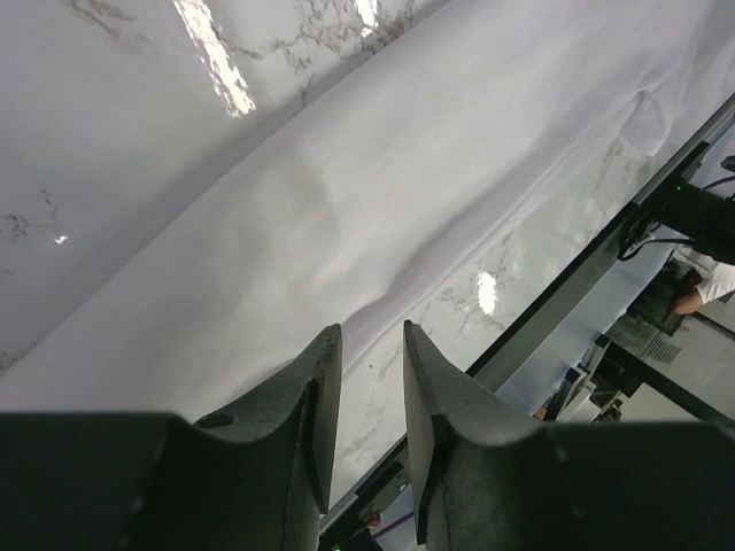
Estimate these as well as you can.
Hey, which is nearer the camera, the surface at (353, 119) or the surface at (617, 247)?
the surface at (353, 119)
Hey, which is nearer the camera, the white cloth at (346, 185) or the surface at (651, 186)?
the white cloth at (346, 185)
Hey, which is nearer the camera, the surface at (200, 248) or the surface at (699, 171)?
the surface at (200, 248)
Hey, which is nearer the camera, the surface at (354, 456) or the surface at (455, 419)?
the surface at (455, 419)
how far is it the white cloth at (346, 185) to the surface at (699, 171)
approximately 72.9 cm
